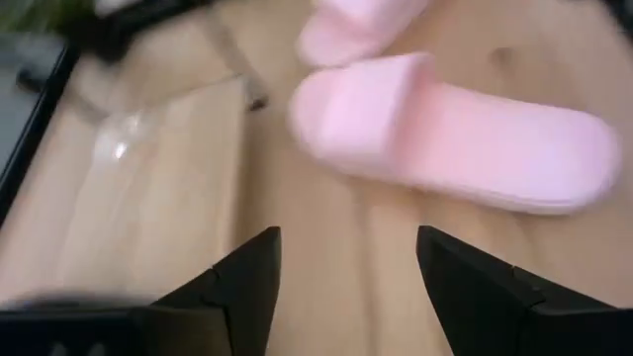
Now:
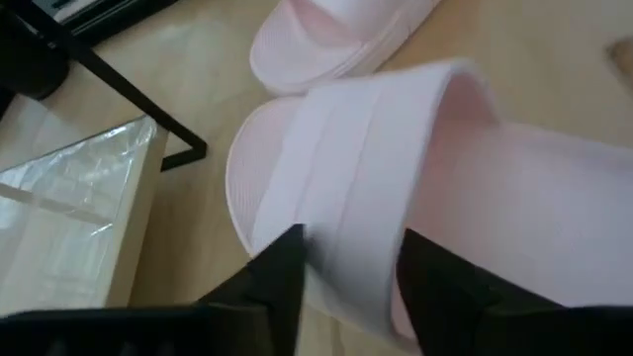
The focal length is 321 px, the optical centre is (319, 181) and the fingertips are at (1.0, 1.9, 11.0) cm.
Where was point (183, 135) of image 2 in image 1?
[255, 90]
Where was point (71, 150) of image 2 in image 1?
[201, 92]
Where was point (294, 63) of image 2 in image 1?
[331, 49]
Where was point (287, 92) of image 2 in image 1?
[329, 65]
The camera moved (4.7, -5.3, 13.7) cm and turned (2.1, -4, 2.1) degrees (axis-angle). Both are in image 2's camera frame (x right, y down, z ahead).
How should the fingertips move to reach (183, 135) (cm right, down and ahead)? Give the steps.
Same point in image 1: (255, 90)
Lens distortion: small
With the camera's turn undone = (255, 90) rotated by (-2.1, 4, -2.1) degrees = (276, 106)
Shift in x = 276 - 183 = 93 px
Pixels from centre = 276 - 319 = -43 px
Depth = (focal length * move right - pixels from centre * move ahead) / shift = (321 * 4.7 - (-43) * 13.7) / 93 = (1508.7 - (-589.1)) / 93 = 2097.8 / 93 = 22.6 cm
Right of the camera = (x - centre x) * depth / focal length = (183 - 319) * 22.6 / 321 = -9.6 cm
Down from the camera = (y - centre y) * depth / focal length = (135 - 181) * 22.6 / 321 = -3.2 cm
From the fingertips = (right, down, depth) - fingertips = (-9.6, -3.2, 22.6) - (1.0, 1.9, 11.0) = (-10.6, -5.1, 11.6) cm
Between the fingers? no
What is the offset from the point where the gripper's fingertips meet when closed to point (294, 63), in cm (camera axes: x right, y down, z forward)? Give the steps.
Same point in image 1: (331, 49)
Lens distortion: small
With the camera's turn undone = (331, 49) rotated by (-2.1, 4, -2.1) degrees = (349, 61)
Shift in x = 349 - 294 = 55 px
Pixels from centre = 349 - 319 = 30 px
Depth = (focal length * move right - pixels from centre * move ahead) / shift = (321 * 4.7 - 30 * 13.7) / 55 = (1508.7 - 411) / 55 = 1097.7 / 55 = 20.0 cm
Right of the camera = (x - centre x) * depth / focal length = (294 - 319) * 20.0 / 321 = -1.6 cm
Down from the camera = (y - centre y) * depth / focal length = (63 - 181) * 20.0 / 321 = -7.4 cm
From the fingertips = (right, down, depth) - fingertips = (-1.6, -7.4, 20.0) - (1.0, 1.9, 11.0) = (-2.6, -9.3, 9.0) cm
Between the fingers? no
